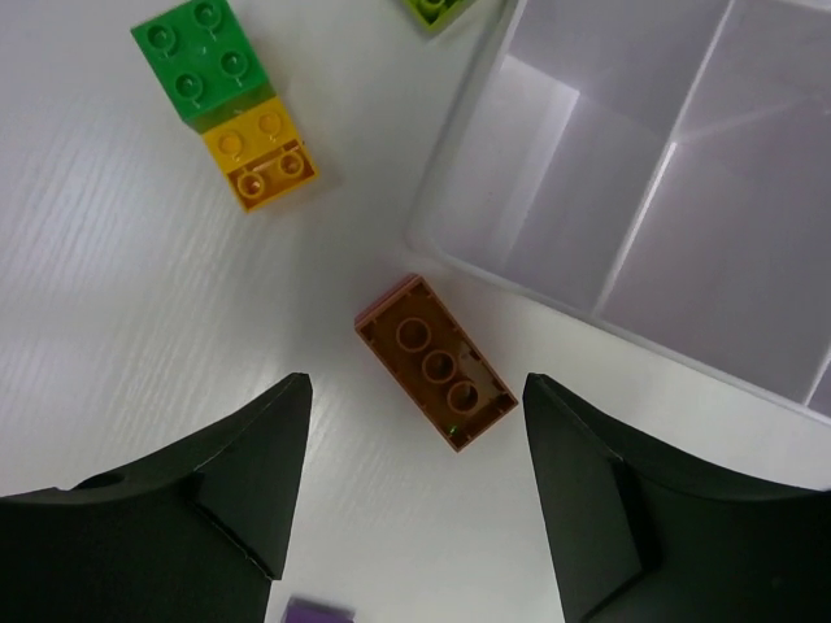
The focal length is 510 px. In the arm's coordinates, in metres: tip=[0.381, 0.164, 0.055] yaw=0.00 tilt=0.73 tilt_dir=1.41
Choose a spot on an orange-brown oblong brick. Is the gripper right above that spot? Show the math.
Orange-brown oblong brick: at (435, 365)
Where the gripper would land: (398, 357)
Error right in the image: about 0.014 m
Error up in the image: about -0.004 m
Image right, in the arm's axes = (cos(yaw), sin(yaw)) = (cos(0.00), sin(0.00)) = (1.000, 0.000)
Image up, in the arm's axes = (-sin(yaw), cos(yaw)) = (0.000, 1.000)
Move = error right * image right + error up * image up = 0.014 * (1.000, 0.000) + (-0.004) * (0.000, 1.000) = (0.014, -0.004) m
Target = tip + move = (0.381, 0.164) + (0.014, -0.004) = (0.395, 0.160) m
Distance to move = sqrt(0.014^2 + (-0.004)^2) = 0.015 m
Lined up (within 0.02 m)? 0.015 < 0.02, so yes
